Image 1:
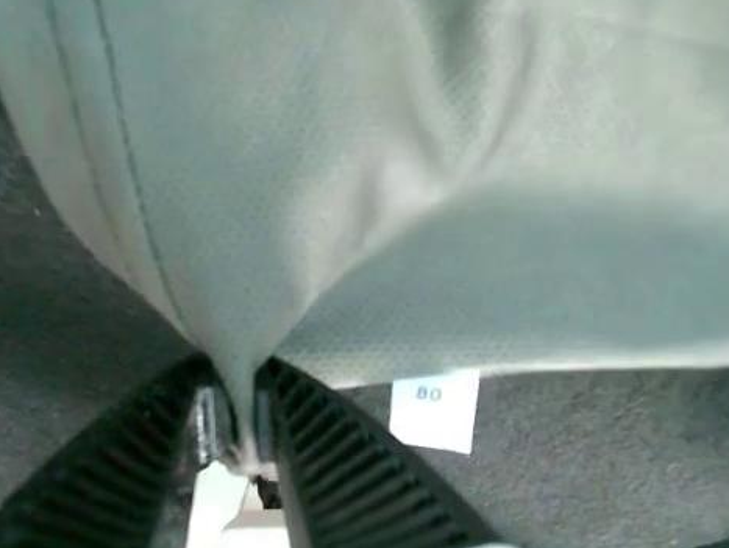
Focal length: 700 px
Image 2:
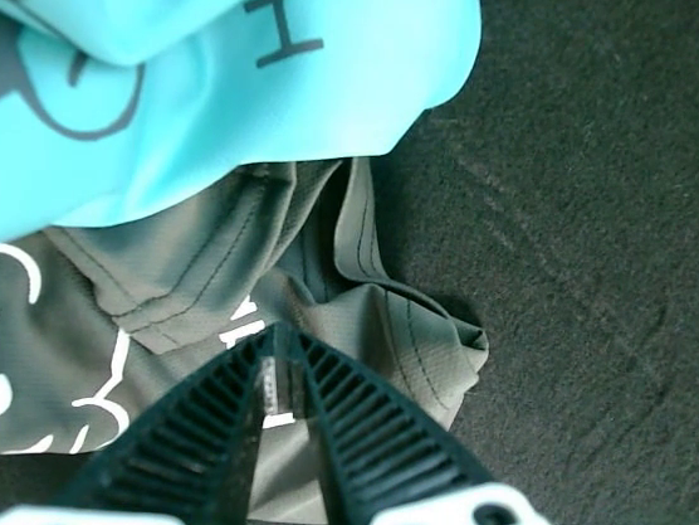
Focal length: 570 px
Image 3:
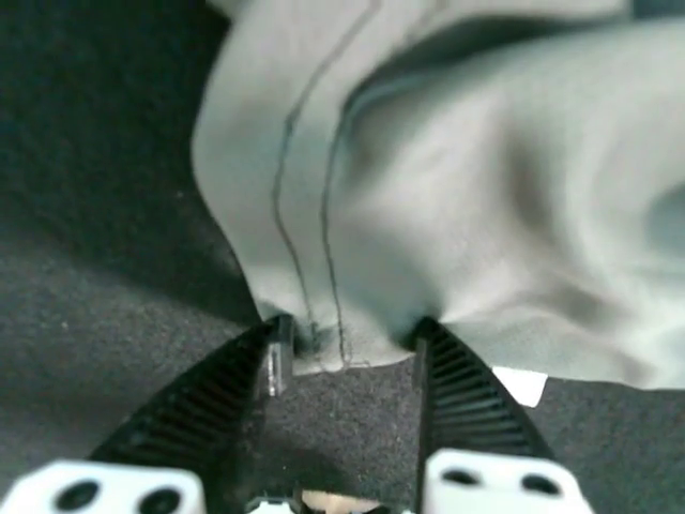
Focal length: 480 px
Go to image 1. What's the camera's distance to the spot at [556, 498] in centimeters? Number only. 22.9
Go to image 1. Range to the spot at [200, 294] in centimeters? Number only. 12.6
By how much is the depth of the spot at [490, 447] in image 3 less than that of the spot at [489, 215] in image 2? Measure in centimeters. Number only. 14.3
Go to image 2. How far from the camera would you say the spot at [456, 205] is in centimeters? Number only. 22.1
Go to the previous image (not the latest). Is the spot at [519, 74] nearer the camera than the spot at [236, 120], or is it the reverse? spot at [236, 120]
